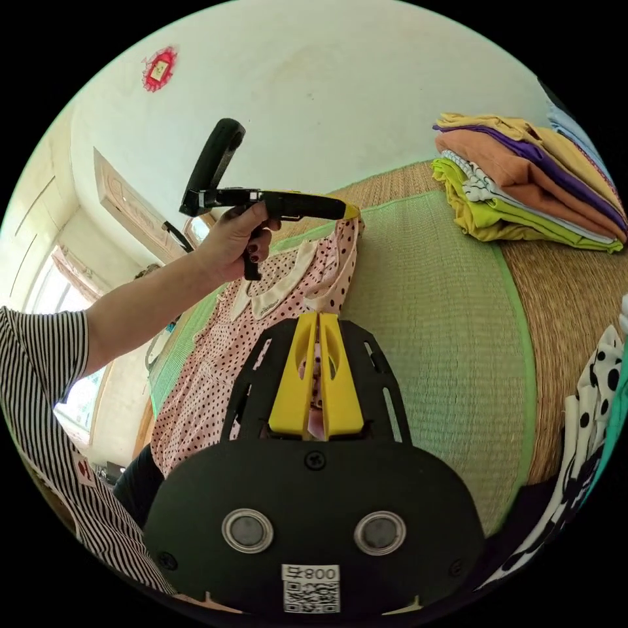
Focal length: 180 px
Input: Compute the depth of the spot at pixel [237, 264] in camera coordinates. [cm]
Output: 21.0 cm.
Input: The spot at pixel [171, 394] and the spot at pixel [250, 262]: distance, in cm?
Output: 39.3 cm.
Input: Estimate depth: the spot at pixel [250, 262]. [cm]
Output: 21.5 cm.
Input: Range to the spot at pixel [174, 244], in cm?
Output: 89.9 cm.
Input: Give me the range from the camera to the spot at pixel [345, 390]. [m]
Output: 0.071 m.
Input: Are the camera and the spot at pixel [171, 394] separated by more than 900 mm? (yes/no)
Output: No.
